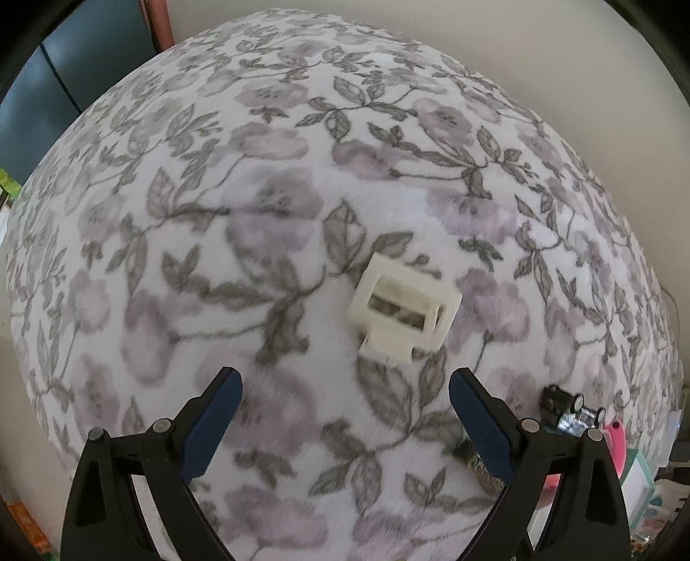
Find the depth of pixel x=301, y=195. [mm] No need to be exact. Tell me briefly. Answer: Roughly 161 mm.
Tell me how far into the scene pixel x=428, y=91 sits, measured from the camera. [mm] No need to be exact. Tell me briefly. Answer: I'd say 214 mm.
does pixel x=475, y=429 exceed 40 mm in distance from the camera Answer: yes
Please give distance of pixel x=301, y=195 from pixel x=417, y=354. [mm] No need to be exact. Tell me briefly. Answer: Looks like 122 mm.
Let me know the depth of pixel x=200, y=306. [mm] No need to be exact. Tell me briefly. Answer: Depth: 143 mm.
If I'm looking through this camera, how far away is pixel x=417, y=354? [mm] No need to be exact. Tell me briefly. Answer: Roughly 148 mm from the viewpoint.
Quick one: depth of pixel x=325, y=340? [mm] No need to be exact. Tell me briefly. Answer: About 145 mm.
